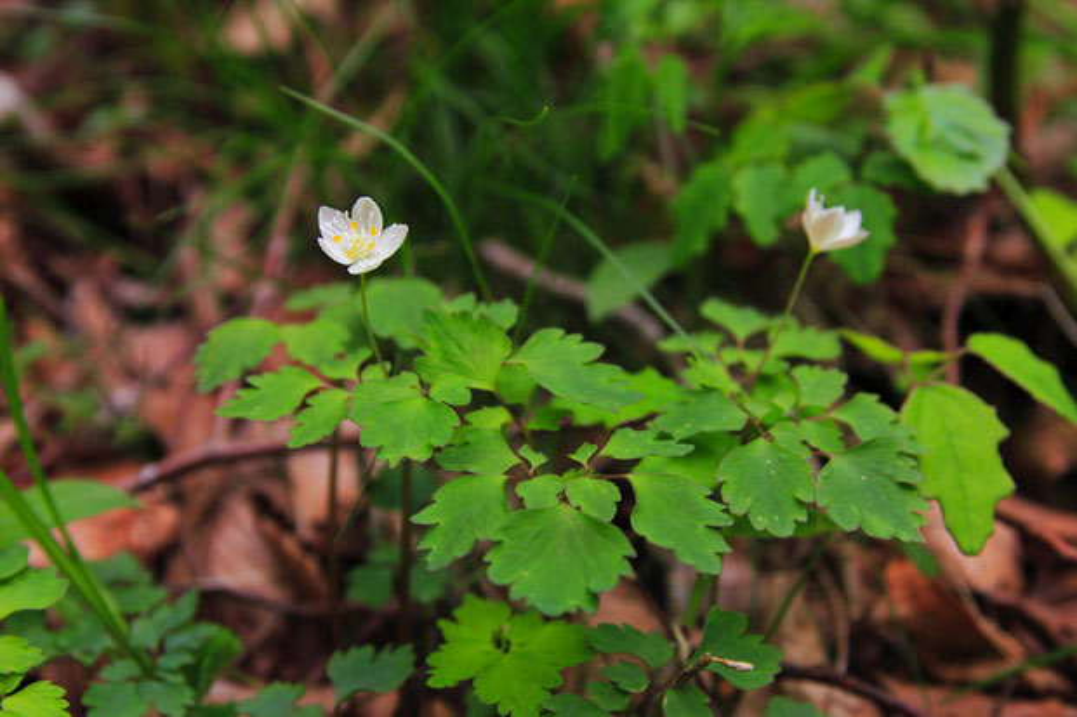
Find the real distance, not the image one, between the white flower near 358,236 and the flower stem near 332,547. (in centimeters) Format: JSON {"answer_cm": 7.2}
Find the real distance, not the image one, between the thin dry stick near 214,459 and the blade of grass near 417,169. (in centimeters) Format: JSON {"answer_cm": 9.9}
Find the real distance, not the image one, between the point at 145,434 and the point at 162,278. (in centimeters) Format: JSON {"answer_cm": 7.2}
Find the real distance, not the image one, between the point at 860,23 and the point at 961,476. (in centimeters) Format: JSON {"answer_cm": 21.2}
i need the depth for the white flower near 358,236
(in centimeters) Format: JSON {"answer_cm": 21.1}
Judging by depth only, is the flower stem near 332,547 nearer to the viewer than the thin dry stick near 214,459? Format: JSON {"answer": true}
